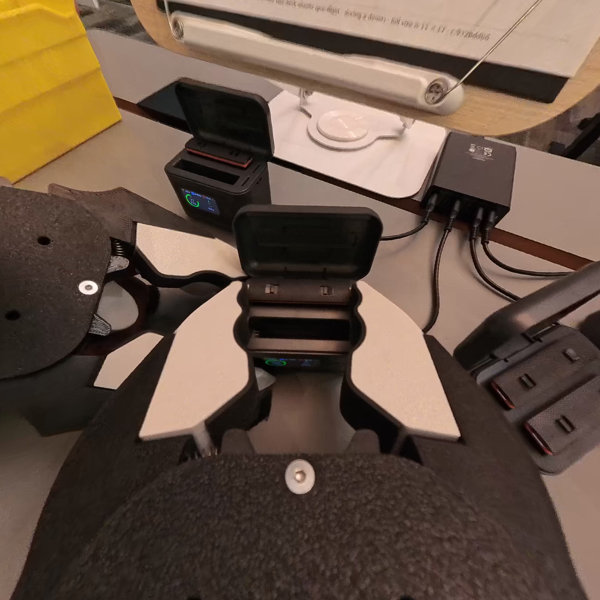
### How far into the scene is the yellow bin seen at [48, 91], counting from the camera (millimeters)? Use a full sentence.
The yellow bin seen at [48, 91] is at a depth of 246mm.

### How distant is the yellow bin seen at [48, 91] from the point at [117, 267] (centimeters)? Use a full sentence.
The estimated distance from the yellow bin seen at [48, 91] to the point at [117, 267] is 28.3cm.

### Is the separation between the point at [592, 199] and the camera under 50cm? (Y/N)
Y

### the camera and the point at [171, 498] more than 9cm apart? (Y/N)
N

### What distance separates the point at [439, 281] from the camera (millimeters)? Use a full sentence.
The point at [439, 281] appears at a camera distance of 210mm.

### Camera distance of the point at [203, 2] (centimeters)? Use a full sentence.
The distance between the lens and the point at [203, 2] is 18.1cm.

